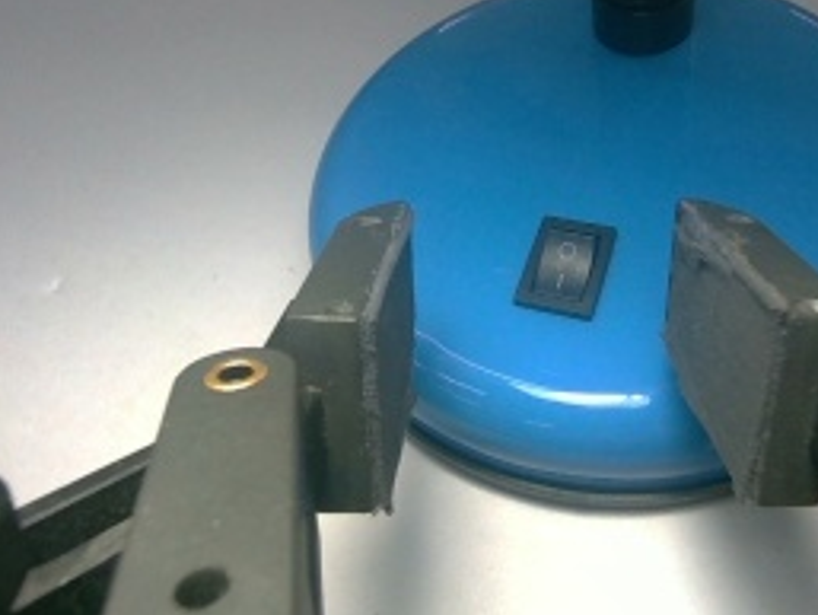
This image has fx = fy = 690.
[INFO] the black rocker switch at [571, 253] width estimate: 0.015 m
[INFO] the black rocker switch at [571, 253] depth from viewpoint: 0.133 m
